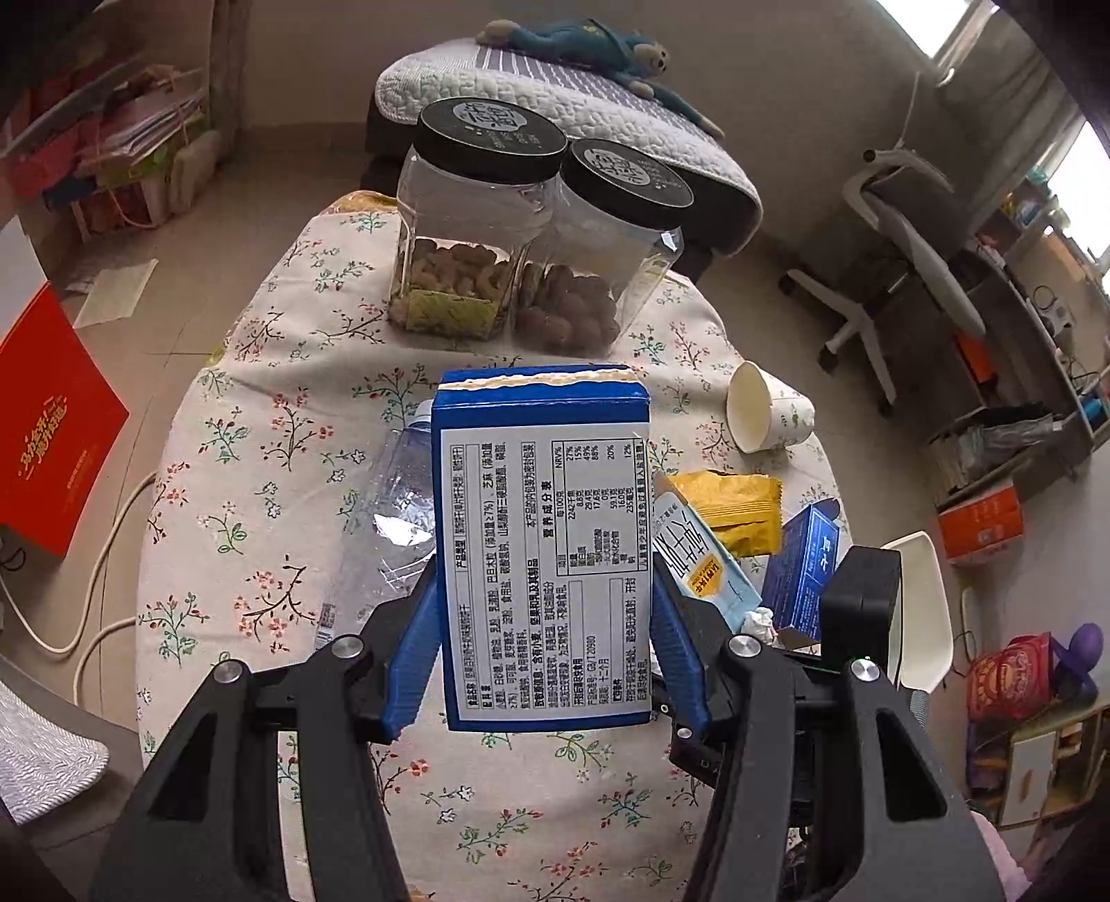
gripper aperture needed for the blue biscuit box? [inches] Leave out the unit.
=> 2.1
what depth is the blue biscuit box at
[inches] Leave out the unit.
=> 4.1
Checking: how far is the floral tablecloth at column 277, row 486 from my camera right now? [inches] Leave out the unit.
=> 9.0
